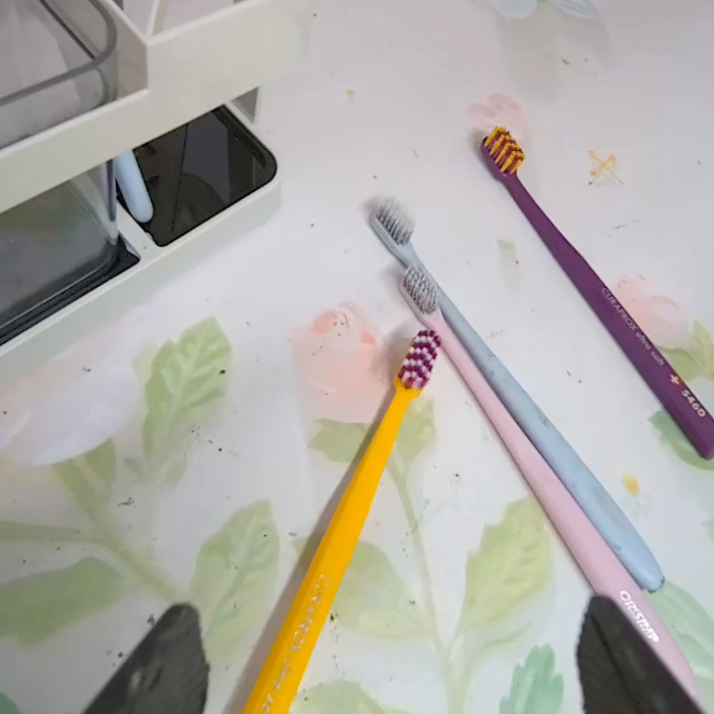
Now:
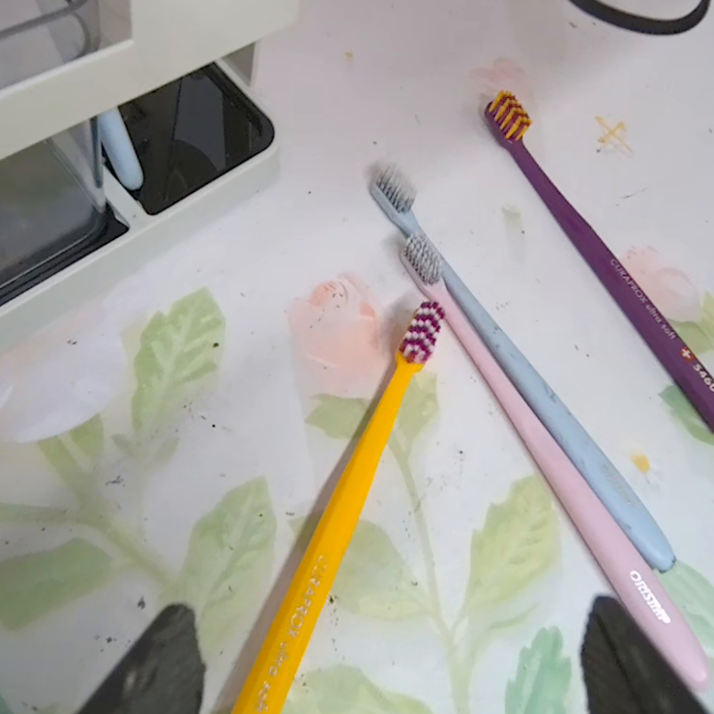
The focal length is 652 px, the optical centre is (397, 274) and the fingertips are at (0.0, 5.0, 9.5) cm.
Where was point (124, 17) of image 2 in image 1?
[141, 70]
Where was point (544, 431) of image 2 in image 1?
[537, 456]
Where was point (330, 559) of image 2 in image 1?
[330, 578]
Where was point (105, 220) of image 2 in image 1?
[117, 251]
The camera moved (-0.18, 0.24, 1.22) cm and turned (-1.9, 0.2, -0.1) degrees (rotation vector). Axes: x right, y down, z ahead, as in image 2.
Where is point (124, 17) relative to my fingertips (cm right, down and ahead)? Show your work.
Same point in image 1: (141, 70)
Lens distortion: small
Corrected for the turn = (141, 70) rotated by (1.9, -0.2, 0.1) degrees = (136, 45)
Disparity in y = 45 - 17 = 28 px
Pixels from centre = 45 - 274 = -229 px
Depth = (focal length * move down - pixels from centre * move ahead) / disparity = (652 * 0.24 - (-229) * 1.22) / 28 = (156.48 - (-279.38)) / 28 = 435.86 / 28 = 15.6 cm
Right of the camera ~ -6.5 cm
Down from the camera ~ -5.7 cm
Offset = (right, down, depth) - fingertips = (-6.5, -5.7, 15.6) - (0.0, 5.0, 9.5) = (-6.5, -10.7, 6.1) cm
Would the fingertips close on that exact spot? no
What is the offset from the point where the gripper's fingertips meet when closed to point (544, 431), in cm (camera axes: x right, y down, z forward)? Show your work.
Same point in image 1: (537, 456)
Lens distortion: small
Corrected for the turn = (537, 456) rotated by (1.9, -0.2, 0.1) degrees = (533, 433)
Disparity in x = 533 - 544 = -11 px
Pixels from centre = 533 - 397 = 136 px
Depth = (focal length * move right - pixels from centre * move ahead) / disparity = (652 * (-0.18) - 136 * 1.22) / (-11) = (-117.36 - 165.92) / (-11) = -283.28 / (-11) = 25.8 cm
Right of the camera ~ 5.8 cm
Down from the camera ~ 5.8 cm
Offset = (right, down, depth) - fingertips = (5.8, 5.8, 25.8) - (0.0, 5.0, 9.5) = (5.8, 0.8, 16.3) cm
Would the fingertips close on that exact spot? no
